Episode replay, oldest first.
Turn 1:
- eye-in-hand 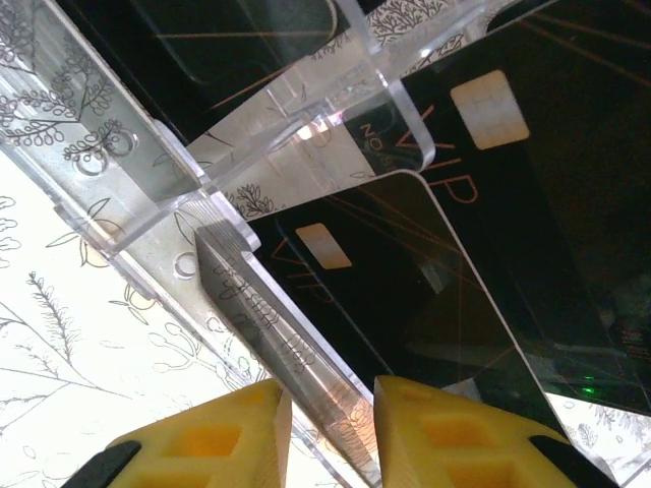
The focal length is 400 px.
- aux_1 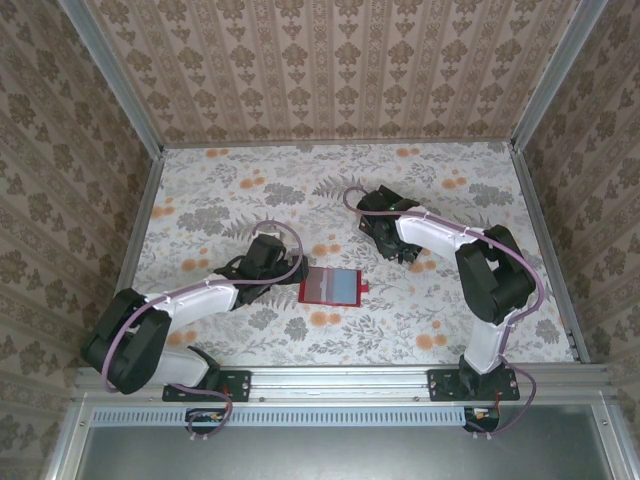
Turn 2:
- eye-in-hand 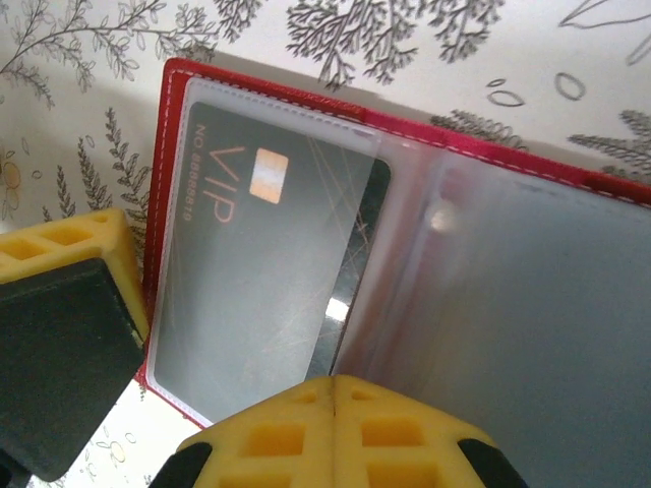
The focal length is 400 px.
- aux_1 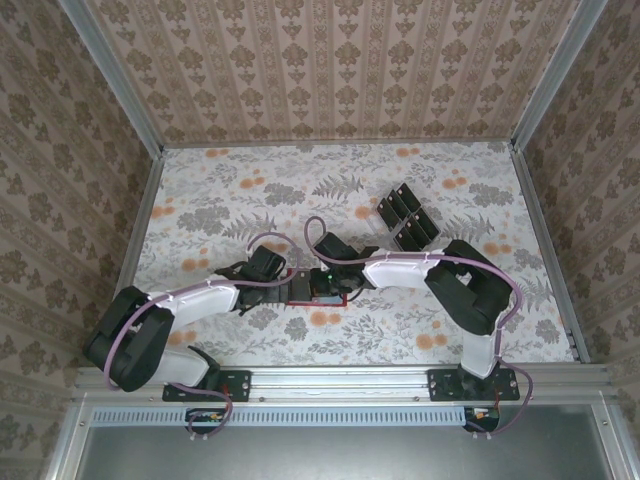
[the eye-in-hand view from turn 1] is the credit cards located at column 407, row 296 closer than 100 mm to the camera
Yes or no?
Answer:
yes
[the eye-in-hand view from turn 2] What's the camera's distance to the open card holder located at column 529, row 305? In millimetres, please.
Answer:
76 mm
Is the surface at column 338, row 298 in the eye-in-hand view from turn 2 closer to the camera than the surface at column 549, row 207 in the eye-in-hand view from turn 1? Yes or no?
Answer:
no
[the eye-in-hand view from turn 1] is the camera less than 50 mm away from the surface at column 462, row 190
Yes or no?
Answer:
no
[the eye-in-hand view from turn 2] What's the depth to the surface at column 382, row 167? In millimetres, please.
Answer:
84 mm
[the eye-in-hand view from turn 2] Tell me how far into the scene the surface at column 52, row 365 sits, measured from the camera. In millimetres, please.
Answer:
91 mm
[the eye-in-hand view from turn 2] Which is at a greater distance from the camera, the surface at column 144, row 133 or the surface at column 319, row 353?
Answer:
the surface at column 144, row 133
